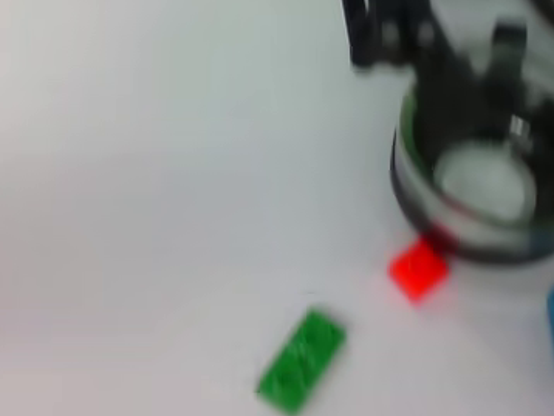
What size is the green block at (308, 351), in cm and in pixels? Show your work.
Real size ≈ 3.2 cm
Edges: (274, 403), (331, 319)
Size in the image = √((331 − 274)² + (403 − 319)²) = 102 px
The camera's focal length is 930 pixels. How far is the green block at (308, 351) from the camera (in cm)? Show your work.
Depth = focal length × real size ÷ size in the image = 930 × 3.2 ÷ 102 = 29.2 cm
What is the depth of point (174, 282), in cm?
32.7
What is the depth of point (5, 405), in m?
0.30
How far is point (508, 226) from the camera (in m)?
0.30
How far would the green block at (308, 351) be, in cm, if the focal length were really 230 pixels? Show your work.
Depth = focal length × real size ÷ size in the image = 230 × 3.2 ÷ 102 = 7.2 cm
